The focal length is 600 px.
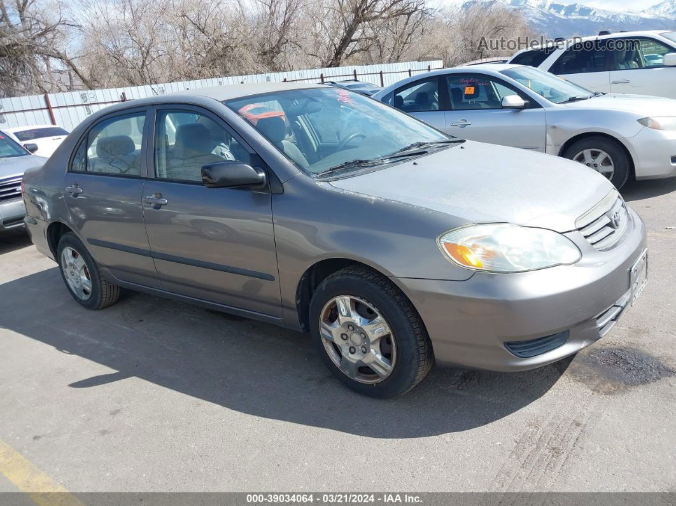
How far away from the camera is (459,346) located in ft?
9.43

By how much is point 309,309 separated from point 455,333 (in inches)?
35.9

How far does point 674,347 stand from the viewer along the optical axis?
3.39m

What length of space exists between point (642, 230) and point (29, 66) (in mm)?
28334

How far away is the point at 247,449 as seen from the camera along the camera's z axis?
2998mm

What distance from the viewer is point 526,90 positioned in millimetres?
6832

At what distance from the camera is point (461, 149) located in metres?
3.99

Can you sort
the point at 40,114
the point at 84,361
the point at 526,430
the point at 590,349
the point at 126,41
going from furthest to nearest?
the point at 126,41, the point at 40,114, the point at 84,361, the point at 590,349, the point at 526,430

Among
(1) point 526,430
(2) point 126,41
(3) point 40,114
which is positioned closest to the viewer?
(1) point 526,430

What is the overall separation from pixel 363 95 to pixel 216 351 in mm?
2253

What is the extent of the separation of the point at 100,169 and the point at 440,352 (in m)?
3.06

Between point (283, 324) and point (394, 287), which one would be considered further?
point (283, 324)

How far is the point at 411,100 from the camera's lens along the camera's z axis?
7633 millimetres

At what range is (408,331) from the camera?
9.72ft

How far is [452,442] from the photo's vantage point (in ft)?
9.36

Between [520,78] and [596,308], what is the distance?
16.2ft

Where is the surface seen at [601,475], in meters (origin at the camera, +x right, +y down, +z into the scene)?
(1.11, 0.93, 2.50)

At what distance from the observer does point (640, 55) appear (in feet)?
30.2

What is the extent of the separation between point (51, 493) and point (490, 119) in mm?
5878

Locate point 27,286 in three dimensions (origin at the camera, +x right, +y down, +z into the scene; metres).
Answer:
(-3.17, 0.34, 6.09)

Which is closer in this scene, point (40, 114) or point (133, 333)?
point (133, 333)

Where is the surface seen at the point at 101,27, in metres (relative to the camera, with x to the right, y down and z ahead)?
(-11.45, -10.91, 28.83)

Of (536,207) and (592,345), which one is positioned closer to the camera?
(536,207)
